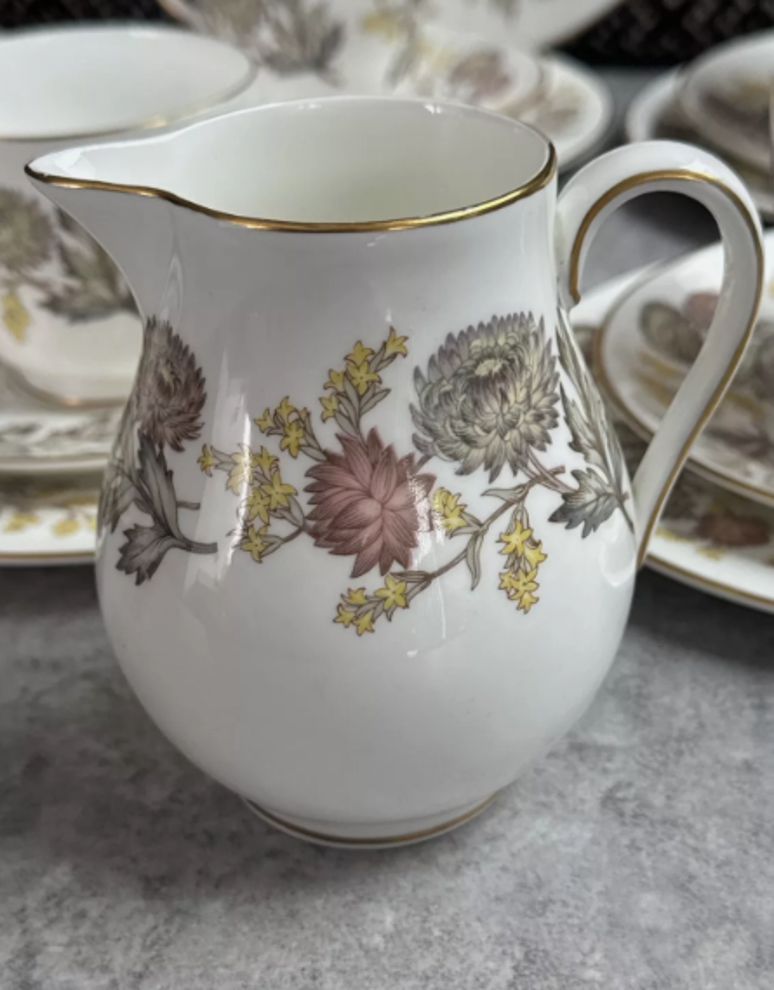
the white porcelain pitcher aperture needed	10 cm
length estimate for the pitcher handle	6 cm
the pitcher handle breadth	3 cm
